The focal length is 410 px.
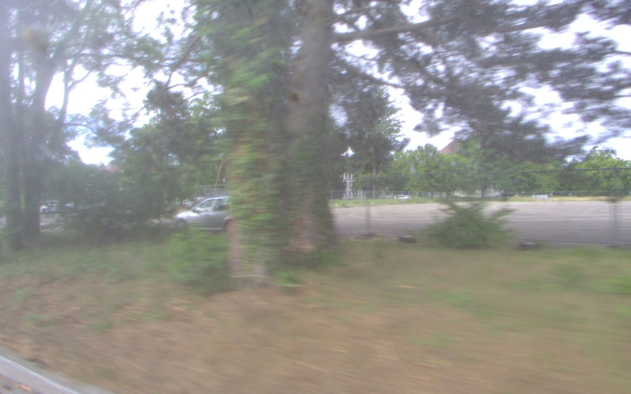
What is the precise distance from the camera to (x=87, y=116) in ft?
49.3

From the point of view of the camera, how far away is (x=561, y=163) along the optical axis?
29.1 ft

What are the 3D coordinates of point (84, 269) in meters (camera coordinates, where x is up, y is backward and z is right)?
(-1.11, -6.67, -3.65)

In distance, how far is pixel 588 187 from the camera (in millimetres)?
8820

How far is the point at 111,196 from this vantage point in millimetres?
11070

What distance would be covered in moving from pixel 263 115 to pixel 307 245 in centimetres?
284

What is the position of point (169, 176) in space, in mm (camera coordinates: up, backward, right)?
(573, -11863, -4122)

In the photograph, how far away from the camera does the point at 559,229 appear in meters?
15.4

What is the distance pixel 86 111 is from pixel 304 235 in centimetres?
1104

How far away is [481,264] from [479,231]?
2.84 m

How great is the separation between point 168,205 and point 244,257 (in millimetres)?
10034

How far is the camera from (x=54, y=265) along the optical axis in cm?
711

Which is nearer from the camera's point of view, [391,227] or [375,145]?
[375,145]

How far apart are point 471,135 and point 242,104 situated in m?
10.6

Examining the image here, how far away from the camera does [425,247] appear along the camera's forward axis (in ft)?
31.9

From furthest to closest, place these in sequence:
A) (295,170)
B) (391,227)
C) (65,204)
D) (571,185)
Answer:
1. (391,227)
2. (65,204)
3. (571,185)
4. (295,170)

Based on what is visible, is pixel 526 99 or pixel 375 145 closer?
pixel 526 99

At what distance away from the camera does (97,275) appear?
21.3 feet

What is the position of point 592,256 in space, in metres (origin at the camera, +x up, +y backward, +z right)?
(-0.94, -6.41, 4.55)

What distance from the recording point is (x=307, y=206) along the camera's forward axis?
708 cm

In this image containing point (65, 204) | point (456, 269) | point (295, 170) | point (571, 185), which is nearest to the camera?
point (295, 170)

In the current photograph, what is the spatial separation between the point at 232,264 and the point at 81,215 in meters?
8.67

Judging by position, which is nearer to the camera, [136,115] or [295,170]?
[295,170]
